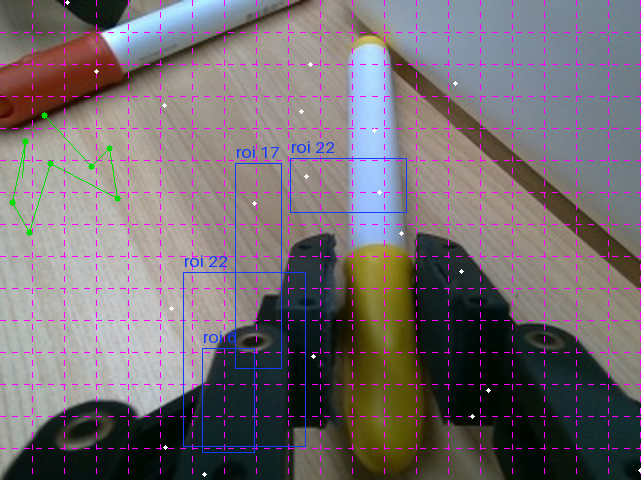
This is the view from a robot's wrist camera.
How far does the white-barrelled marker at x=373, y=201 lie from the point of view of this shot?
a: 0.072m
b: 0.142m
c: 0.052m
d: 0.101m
d
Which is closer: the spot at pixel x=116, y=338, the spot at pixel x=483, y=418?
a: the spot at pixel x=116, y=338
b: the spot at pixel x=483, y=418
b
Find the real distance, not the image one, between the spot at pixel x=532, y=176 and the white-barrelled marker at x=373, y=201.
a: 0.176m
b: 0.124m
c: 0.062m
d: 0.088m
c
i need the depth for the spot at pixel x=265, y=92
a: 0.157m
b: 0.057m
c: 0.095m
a
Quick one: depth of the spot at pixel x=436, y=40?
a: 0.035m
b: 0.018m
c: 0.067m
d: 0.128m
d
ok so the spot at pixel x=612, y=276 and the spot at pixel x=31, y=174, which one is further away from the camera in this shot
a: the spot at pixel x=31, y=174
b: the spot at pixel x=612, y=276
a
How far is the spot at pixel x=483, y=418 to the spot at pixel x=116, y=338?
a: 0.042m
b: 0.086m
b
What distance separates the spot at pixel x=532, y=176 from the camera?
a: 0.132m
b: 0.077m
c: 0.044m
a
